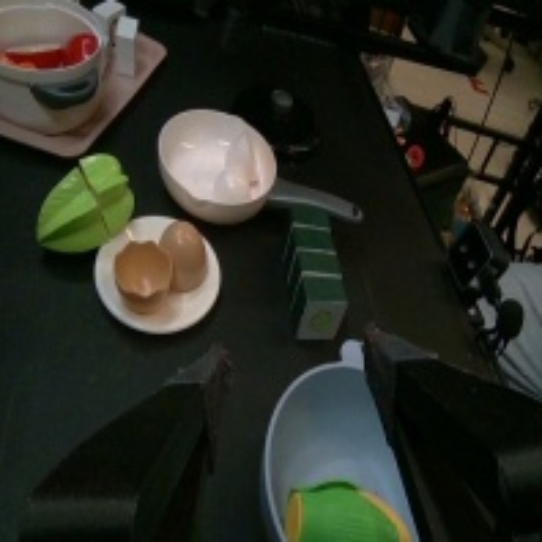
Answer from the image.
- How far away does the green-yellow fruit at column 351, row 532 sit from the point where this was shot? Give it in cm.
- 25 cm
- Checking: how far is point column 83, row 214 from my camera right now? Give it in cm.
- 35 cm
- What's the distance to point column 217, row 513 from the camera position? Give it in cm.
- 28 cm
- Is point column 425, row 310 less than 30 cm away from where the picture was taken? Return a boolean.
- False
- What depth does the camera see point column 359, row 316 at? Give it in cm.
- 41 cm
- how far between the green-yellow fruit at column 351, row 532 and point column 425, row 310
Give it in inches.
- 9 in
